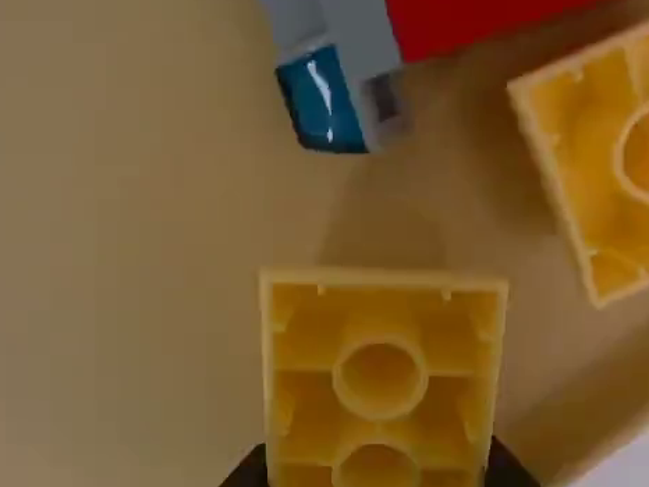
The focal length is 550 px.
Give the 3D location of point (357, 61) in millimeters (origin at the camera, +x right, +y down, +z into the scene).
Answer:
(4, -23, 71)

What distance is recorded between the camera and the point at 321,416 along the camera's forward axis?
3.13 inches

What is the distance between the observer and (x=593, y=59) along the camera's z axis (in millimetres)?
64

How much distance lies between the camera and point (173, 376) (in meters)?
0.104

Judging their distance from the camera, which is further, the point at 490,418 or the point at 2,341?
the point at 2,341

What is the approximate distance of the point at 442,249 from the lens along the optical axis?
94 millimetres

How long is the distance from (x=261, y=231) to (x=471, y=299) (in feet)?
0.128

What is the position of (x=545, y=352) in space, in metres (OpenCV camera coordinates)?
(0.041, 0.020, 0.097)

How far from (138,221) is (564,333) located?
0.078 m

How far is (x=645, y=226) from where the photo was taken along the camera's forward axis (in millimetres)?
69

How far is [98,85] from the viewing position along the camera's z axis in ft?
0.300

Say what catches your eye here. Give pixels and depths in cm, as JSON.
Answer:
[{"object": "yellow block", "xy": [383, 406], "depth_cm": 7.5}]

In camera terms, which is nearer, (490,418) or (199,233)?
(490,418)

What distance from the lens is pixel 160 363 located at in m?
0.103

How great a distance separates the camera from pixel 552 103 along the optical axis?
0.066 meters
